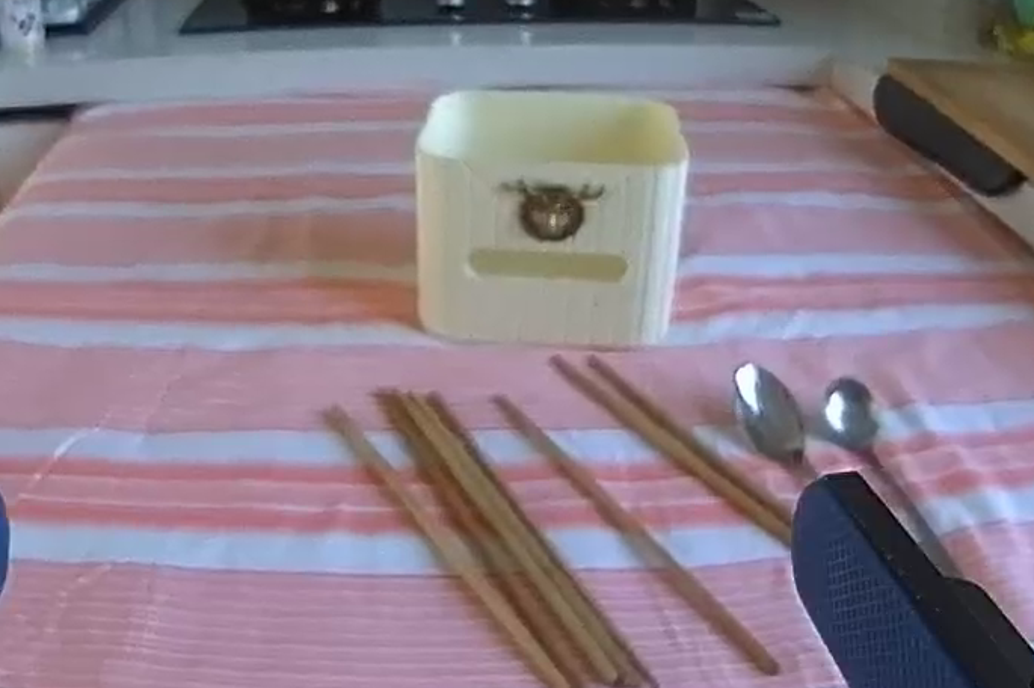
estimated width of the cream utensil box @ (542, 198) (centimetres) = 15.8
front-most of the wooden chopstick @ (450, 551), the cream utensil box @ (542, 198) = wooden chopstick
